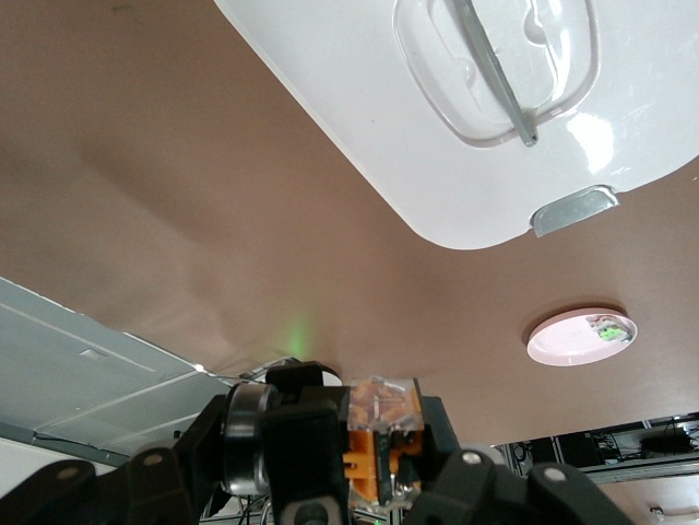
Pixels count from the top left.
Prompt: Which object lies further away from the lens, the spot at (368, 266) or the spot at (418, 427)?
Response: spot at (368, 266)

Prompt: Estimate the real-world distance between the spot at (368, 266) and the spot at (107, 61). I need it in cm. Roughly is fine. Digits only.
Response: 40

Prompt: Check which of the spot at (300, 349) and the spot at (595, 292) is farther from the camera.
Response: spot at (300, 349)

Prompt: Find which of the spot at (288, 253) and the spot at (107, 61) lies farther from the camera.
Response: spot at (288, 253)

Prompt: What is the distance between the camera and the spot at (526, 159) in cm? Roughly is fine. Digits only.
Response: 30

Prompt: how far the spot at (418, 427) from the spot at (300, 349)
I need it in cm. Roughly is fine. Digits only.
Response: 72

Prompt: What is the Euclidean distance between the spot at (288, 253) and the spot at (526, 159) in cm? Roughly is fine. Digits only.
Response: 39

